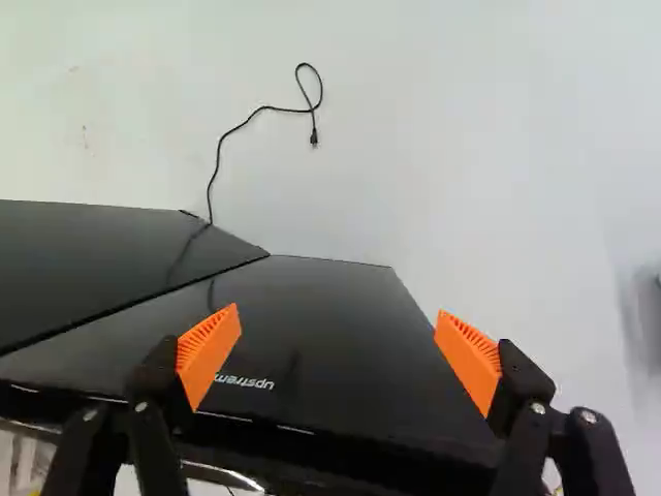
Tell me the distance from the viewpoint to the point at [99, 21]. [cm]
Roughly 91.4 centimetres from the viewpoint.
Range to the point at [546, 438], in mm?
I'd estimate 92 millimetres.
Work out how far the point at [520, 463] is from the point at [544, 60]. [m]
1.252 metres
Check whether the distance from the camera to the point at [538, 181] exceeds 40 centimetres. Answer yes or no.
Yes.
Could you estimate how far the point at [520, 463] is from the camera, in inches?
The point at [520, 463] sits about 3.3 inches away.
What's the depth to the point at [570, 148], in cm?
Somewhere near 86.8 centimetres.
